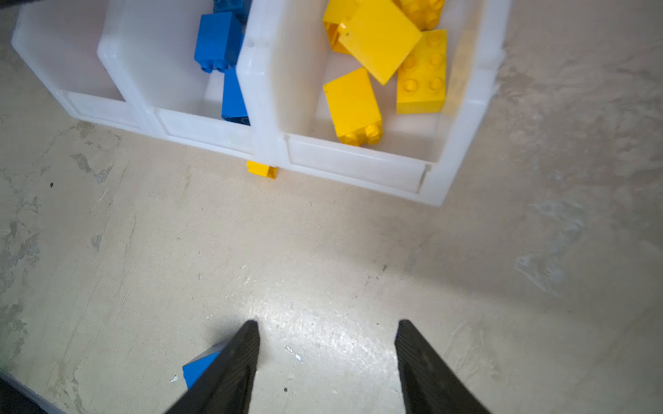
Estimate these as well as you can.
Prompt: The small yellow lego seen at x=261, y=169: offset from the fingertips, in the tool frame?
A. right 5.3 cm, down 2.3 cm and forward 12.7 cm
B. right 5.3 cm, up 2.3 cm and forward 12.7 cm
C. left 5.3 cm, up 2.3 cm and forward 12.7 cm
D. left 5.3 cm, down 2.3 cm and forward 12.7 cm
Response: C.

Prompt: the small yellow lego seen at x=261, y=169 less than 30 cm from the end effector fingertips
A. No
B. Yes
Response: B.

